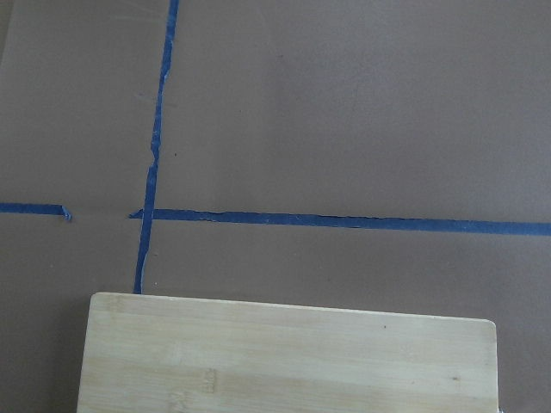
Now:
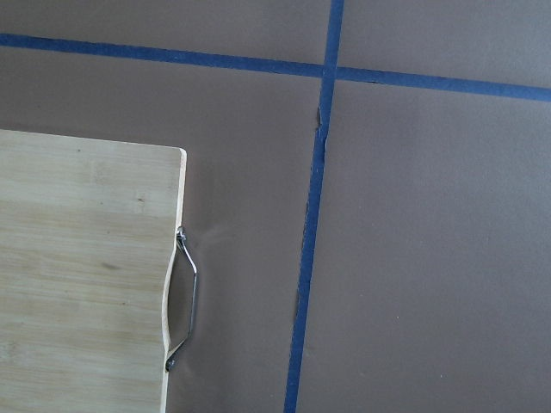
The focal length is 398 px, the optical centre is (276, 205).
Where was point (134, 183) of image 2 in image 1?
[447, 360]
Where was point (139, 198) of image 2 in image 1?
[454, 377]
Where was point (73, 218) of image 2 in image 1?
[384, 399]
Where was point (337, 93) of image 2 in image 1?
out of view
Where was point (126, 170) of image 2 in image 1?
[437, 346]
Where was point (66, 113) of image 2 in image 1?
[359, 286]
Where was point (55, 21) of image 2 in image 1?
[343, 201]
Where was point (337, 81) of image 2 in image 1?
out of view
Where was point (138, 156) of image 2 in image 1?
[447, 330]
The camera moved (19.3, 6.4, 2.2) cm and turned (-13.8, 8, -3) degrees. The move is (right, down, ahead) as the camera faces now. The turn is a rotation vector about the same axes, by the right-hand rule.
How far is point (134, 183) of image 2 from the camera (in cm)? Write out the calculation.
In image 1: (447, 360)
Lens distortion: small
Without the rotation = (447, 360) rotated by (13.8, -8, 3) degrees = (371, 259)
Parallax in x = 371 − 134 = 237 px
Pixels from centre = 371 − 276 = 95 px
Depth = (focal length × move right − pixels from centre × move ahead) ÷ parallax = (398 × 19.3 − 95 × 2.2) ÷ 237 = (7681.4 − 209) ÷ 237 = 7472.4 ÷ 237 = 31.5 cm
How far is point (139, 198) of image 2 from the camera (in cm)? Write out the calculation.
In image 1: (454, 377)
Lens distortion: small
Without the rotation = (454, 377) rotated by (13.8, -8, 3) degrees = (375, 273)
Parallax in x = 375 − 139 = 236 px
Pixels from centre = 375 − 276 = 99 px
Depth = (focal length × move right − pixels from centre × move ahead) ÷ parallax = (398 × 19.3 − 99 × 2.2) ÷ 236 = (7681.4 − 217.8) ÷ 236 = 7463.6 ÷ 236 = 31.6 cm
